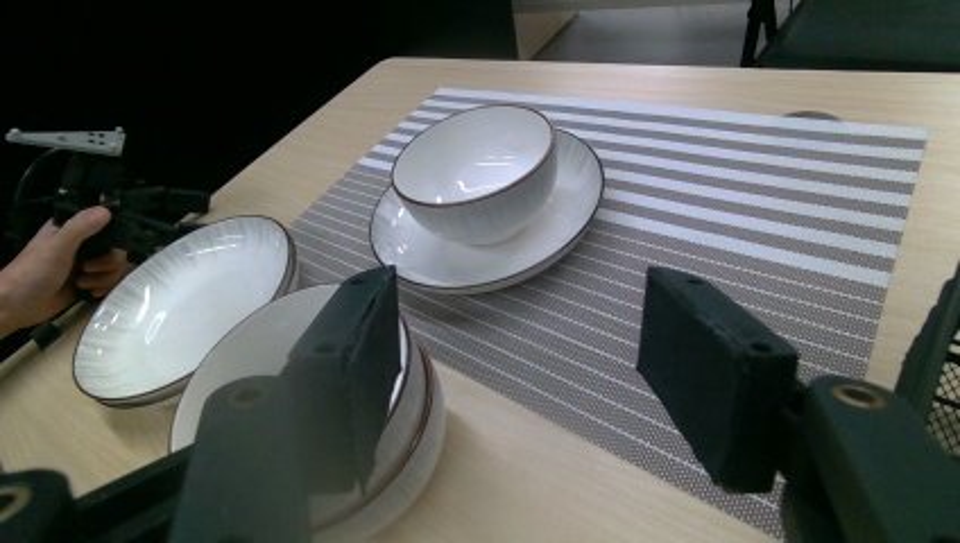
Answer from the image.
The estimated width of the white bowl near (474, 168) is 11.4 cm.
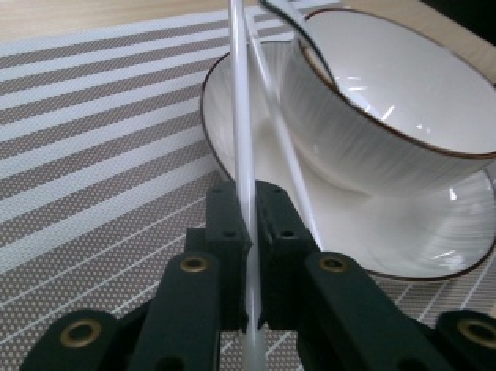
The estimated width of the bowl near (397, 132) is 9.4 cm.
